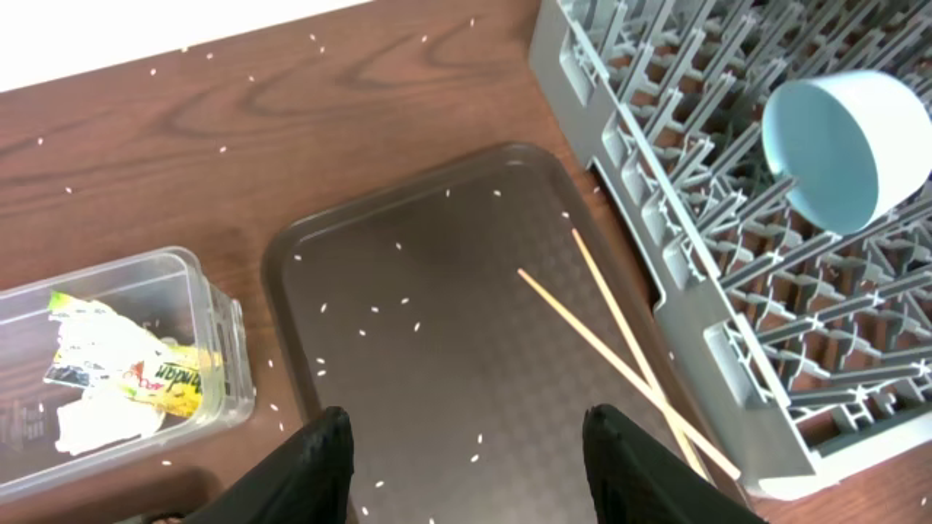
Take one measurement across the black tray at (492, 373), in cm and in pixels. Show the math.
Real span ≈ 27.5 cm
Edge pixels: (303, 414), (609, 313)
Apparent span = √((609 − 303)² + (414 − 313)²) = 322 px
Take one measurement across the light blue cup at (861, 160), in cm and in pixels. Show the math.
Real span ≈ 10.1 cm
Edge pixels: (812, 79), (890, 209)
Apparent span = √((890 − 812)² + (209 − 79)²) = 152 px
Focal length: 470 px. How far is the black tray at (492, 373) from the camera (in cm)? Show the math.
Depth = focal length × real span / apparent span = 470 × 27.5 / 322 = 40.1 cm
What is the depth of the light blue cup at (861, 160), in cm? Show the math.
Depth = focal length × real span / apparent span = 470 × 10.1 / 152 = 31.2 cm
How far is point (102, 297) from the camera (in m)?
0.351
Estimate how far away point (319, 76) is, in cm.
51.1
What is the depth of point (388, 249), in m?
0.439
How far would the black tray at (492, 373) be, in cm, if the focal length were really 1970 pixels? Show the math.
Depth = focal length × real span / apparent span = 1970 × 27.5 / 322 = 168.2 cm
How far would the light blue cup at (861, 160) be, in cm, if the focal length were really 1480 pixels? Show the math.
Depth = focal length × real span / apparent span = 1480 × 10.1 / 152 = 98.3 cm
